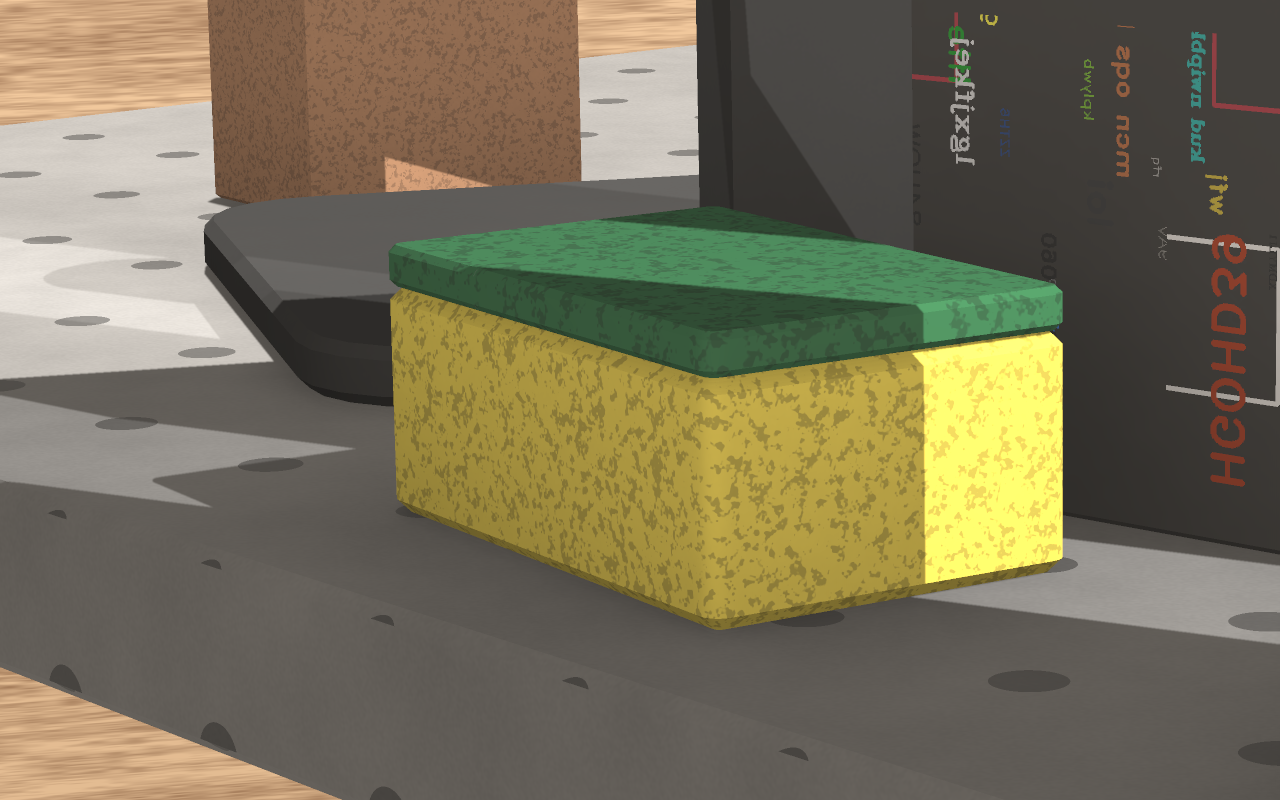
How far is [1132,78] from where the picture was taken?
1.891ft

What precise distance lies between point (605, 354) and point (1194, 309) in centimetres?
8.3

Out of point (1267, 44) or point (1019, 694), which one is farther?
point (1267, 44)

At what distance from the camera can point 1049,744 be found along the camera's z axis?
48.6cm

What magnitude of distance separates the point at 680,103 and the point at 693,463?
0.509 m

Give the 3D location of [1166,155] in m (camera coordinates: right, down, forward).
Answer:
(0.072, -0.033, 0.574)

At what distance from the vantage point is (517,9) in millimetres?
891

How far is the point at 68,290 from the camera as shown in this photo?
796mm

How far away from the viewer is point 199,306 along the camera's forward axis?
77.7 centimetres

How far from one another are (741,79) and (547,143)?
16.8cm

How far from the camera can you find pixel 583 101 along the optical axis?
1046mm

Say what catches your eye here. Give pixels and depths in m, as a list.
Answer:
- sponge (730, 410): 0.533 m

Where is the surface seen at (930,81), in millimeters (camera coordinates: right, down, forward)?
(42, -46, 601)

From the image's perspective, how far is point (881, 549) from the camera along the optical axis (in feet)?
1.800

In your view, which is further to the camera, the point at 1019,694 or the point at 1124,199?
the point at 1124,199

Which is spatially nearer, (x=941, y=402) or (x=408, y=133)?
(x=941, y=402)

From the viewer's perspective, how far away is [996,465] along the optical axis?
55.6 centimetres

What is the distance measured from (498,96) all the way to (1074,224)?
32.0 cm
